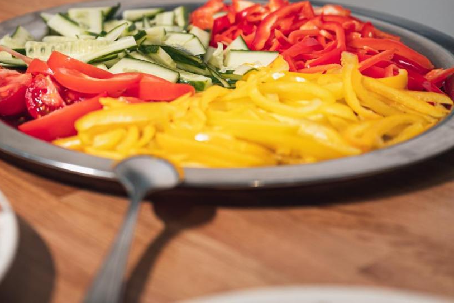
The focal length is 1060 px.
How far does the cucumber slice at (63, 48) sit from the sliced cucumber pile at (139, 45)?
Around 0.064 metres
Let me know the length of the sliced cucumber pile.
Around 0.227 metres
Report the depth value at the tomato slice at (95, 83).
Around 0.806 metres
